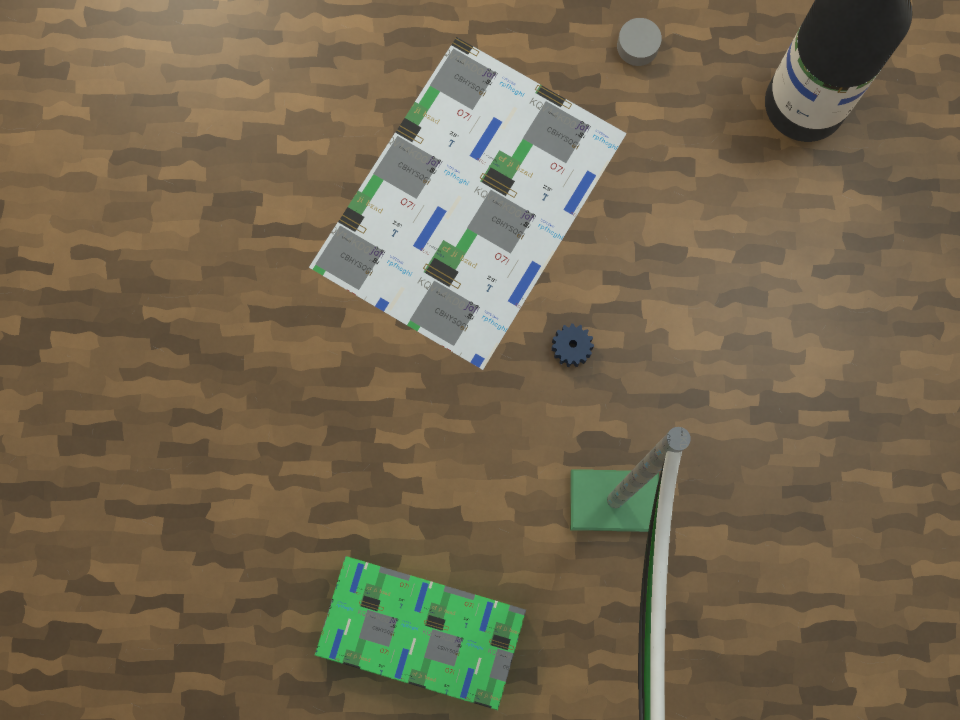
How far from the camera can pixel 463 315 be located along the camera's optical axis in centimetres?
153.9

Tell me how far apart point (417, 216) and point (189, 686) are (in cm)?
52.7

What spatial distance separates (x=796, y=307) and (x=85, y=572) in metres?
0.770

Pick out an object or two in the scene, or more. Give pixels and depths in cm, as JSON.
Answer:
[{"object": "box", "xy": [421, 632], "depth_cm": 143.8}]

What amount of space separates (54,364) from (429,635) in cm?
47.3

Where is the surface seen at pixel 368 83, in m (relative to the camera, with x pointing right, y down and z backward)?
(-0.118, -0.294, -1.586)

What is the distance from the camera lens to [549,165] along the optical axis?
1.571 meters

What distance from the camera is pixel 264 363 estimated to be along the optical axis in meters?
1.526

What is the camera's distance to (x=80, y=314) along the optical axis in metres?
1.533

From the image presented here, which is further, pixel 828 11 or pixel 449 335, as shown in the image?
pixel 449 335

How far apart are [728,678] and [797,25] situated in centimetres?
69.4

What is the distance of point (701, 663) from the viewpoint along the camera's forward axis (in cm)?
147.5

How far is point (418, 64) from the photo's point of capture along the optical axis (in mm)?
1591

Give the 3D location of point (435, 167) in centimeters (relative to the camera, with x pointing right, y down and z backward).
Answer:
(-4.7, -20.2, -156.9)

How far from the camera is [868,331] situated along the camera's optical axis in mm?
1542

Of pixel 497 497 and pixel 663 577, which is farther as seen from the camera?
pixel 497 497

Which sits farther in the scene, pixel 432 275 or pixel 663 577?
pixel 432 275

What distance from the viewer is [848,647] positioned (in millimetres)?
1480
